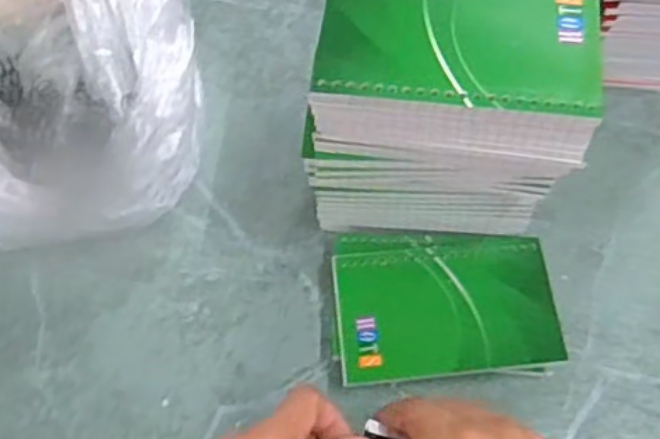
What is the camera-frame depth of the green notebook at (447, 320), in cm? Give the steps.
Edge pixels: (332, 313), (553, 297)
True span across the view ≈ 13.2 cm
Apparent span = √((553 - 332)² + (313 - 297)²) = 222 px
Focal length ≈ 810 px
Depth = focal length · true span / apparent span = 810 · 13.2 / 222 = 48.2 cm
